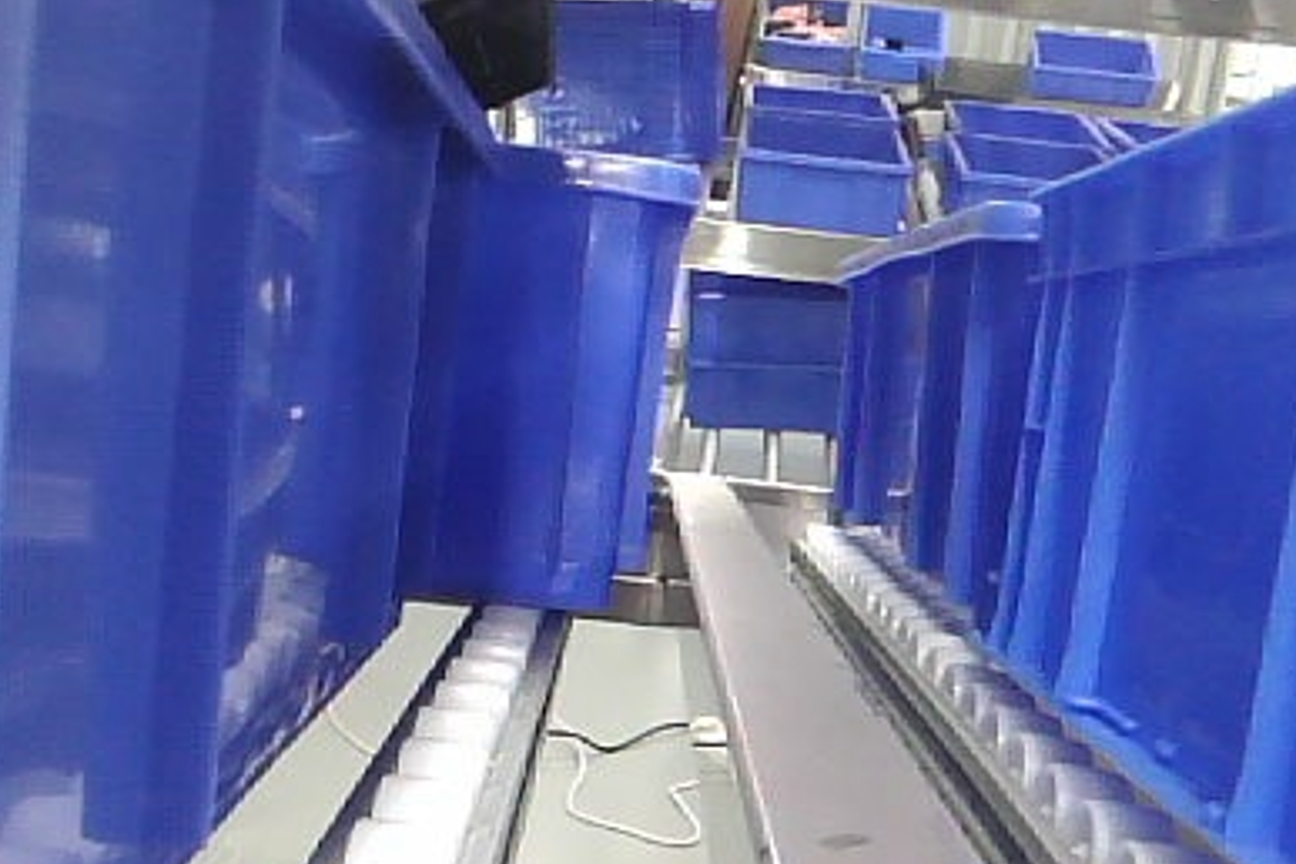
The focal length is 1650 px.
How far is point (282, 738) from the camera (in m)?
0.398
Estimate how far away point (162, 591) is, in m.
0.264
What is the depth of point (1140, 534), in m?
0.430
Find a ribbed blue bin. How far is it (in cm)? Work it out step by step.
Position in the image: (557, 246)
Edges: (513, 601), (577, 154)
Apparent span = sqrt((577 - 513)^2 + (601 - 154)^2) = 452 px
True span: about 17.5 cm
Depth = focal length * true span / apparent span = 1650 * 17.5 / 452 = 63.9 cm
